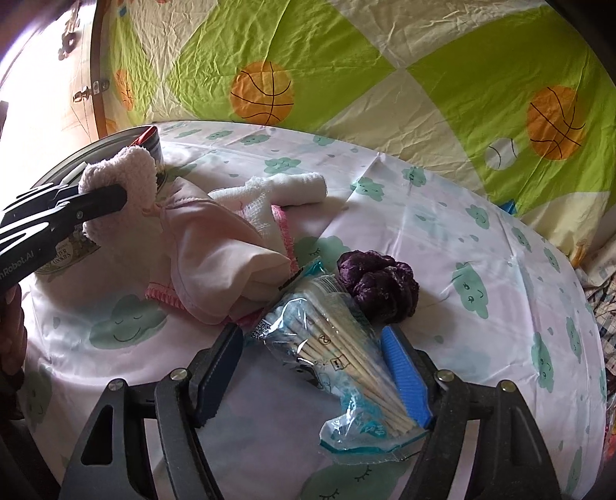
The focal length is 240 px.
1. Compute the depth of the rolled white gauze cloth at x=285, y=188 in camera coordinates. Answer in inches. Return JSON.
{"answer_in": 8}
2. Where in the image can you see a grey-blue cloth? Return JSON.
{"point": null}
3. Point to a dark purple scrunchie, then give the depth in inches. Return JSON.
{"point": [377, 284], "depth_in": 5}
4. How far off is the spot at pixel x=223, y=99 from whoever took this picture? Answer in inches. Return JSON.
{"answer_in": 15}
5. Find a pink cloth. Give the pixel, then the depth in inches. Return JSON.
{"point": [215, 250], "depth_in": 5}
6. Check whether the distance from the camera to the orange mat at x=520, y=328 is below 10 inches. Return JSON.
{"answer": null}
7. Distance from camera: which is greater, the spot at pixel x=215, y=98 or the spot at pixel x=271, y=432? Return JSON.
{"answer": "spot at pixel x=215, y=98"}
